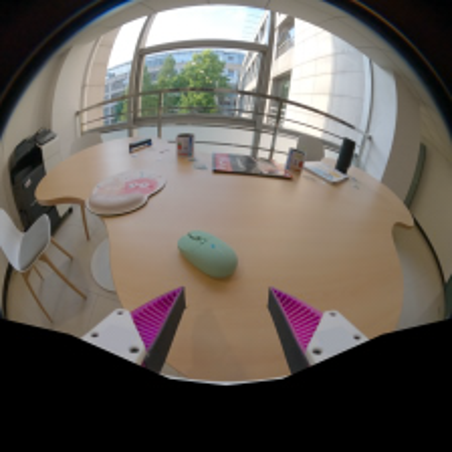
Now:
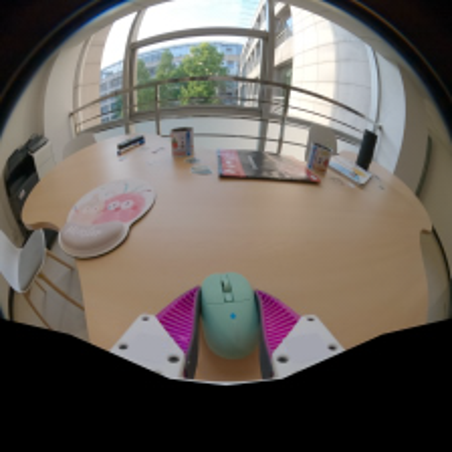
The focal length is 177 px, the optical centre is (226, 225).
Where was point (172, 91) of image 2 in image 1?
[172, 98]
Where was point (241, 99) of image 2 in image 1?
[238, 110]
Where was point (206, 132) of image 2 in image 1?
[204, 140]
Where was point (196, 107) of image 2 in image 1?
[195, 116]
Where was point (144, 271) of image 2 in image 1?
[159, 221]
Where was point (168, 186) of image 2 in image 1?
[175, 175]
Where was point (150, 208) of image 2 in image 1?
[162, 187]
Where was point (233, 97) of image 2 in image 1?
[231, 108]
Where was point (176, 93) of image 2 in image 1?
[176, 101]
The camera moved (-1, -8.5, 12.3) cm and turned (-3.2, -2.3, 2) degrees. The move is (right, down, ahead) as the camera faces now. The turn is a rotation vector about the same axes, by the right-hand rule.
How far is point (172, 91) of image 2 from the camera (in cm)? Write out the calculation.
In image 1: (172, 98)
Lens distortion: too large to triangulate
Depth ≈ 134.5 cm
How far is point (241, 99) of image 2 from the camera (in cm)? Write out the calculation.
In image 1: (238, 110)
Lens distortion: too large to triangulate
Depth ≈ 145.9 cm
